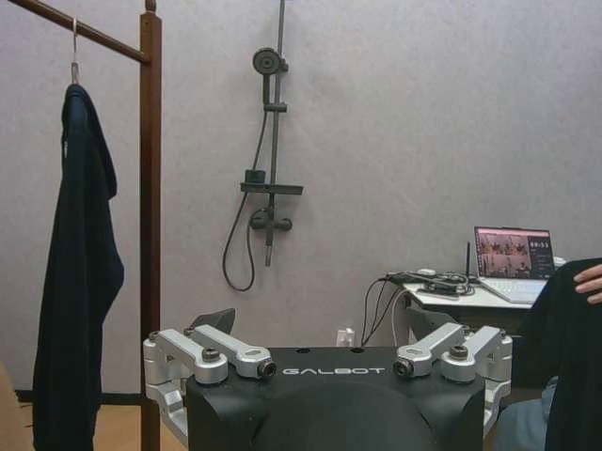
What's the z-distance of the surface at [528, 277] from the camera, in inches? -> 53.8
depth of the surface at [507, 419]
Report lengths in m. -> 0.986
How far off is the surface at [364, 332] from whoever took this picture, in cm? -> 155.6
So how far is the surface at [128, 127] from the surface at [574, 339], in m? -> 1.651
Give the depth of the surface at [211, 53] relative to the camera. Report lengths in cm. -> 143.7
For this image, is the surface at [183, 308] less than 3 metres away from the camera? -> yes
